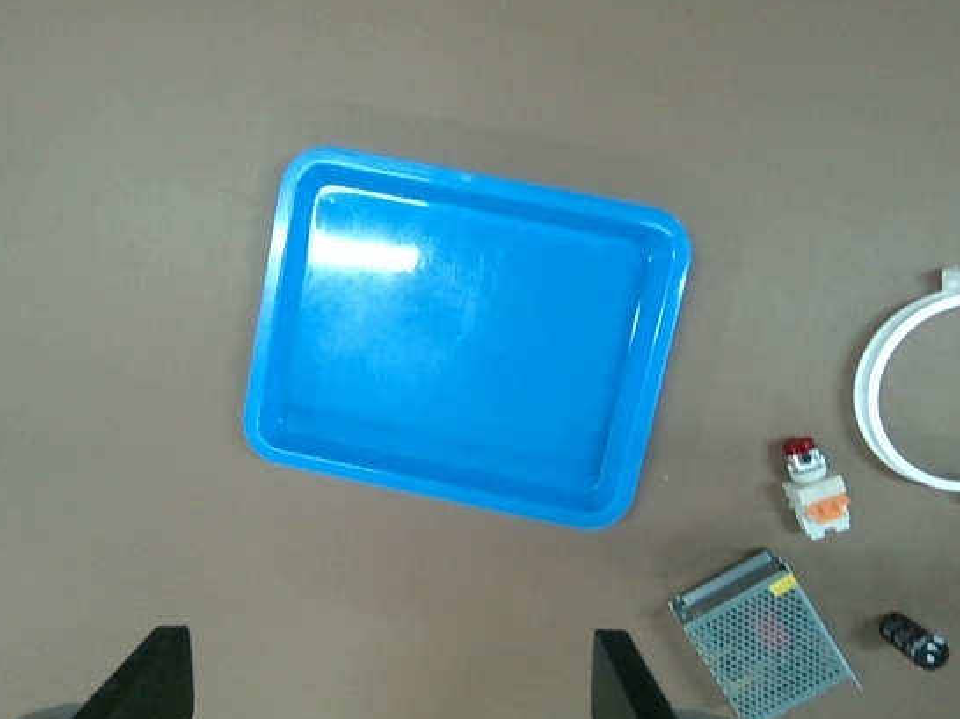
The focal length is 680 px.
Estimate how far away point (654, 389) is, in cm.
55.3
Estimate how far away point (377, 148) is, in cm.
57.0
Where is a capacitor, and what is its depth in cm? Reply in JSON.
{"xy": [915, 640], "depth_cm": 55.0}
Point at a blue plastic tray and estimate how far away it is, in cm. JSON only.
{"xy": [466, 331], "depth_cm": 58.3}
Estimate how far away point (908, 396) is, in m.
0.566
